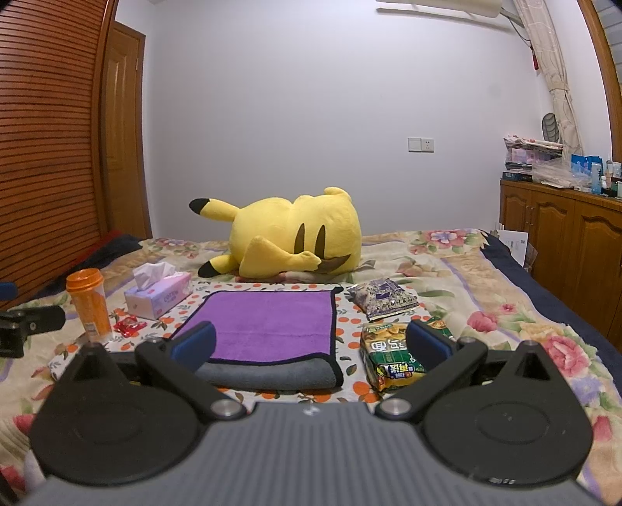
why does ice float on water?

Water expands as it freezes, so ice is less dense than liquid water.

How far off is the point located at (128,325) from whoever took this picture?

48 centimeters

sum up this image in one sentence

A robot or hand-held gripper faces a bed with a floral cover, where a yellow plush toy lies behind a purple cloth, snack bags, a tissue box and an orange cup.

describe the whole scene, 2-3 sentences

This is a bedroom with pale walls, a wooden door and slatted wood panelling on the left, and a wooden cabinet piled with items on the right. A large yellow plush toy lies on a floral bed, with a purple cloth, a tissue box, an orange cup and snack bags in front of it. Black and grey gripper parts fill the bottom of the view.

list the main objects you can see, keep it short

Yellow plush, purple cloth, tissue box, orange cup, two snack bags, wooden cabinet, curtain, gripper.

